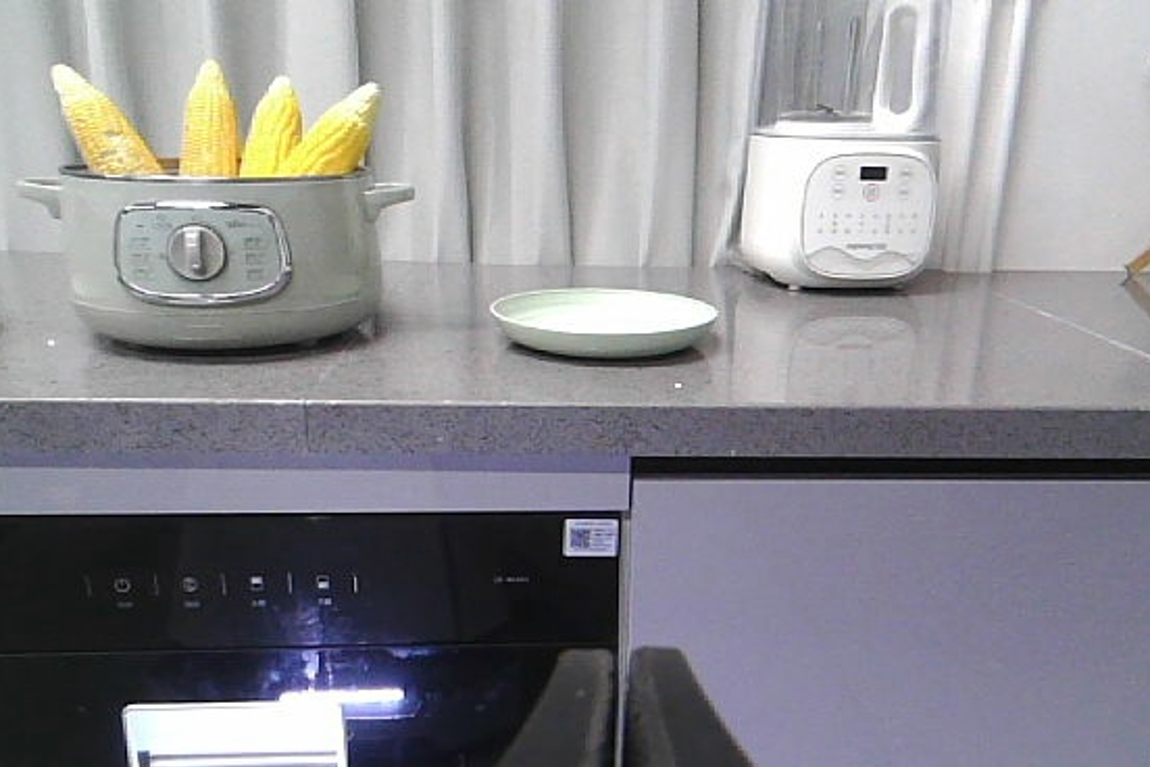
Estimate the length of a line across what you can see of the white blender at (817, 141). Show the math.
Actual size ≈ 20.4 cm
Endpoints: (750, 139), (938, 147)
Size in the image = √((938 - 750)² + (147 - 139)²) = 188 px
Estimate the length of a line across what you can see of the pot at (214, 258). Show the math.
Actual size ≈ 12.1 cm
Endpoints: (213, 347), (215, 180)
Size in the image = √((215 - 213)² + (347 - 180)²) = 167 px
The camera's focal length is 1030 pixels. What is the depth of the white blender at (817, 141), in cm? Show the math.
Distance = focal length · actual size / size in the image = 1030 · 20.4 / 188 = 111.8 cm
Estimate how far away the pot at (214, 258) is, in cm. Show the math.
Distance = focal length · actual size / size in the image = 1030 · 12.1 / 167 = 74.6 cm
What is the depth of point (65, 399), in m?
0.69
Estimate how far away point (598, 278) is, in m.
1.22
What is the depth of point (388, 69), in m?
1.23
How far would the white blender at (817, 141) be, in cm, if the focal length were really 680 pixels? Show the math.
Distance = focal length · actual size / size in the image = 680 · 20.4 / 188 = 73.8 cm
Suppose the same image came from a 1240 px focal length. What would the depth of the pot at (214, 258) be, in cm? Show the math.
Distance = focal length · actual size / size in the image = 1240 · 12.1 / 167 = 89.8 cm
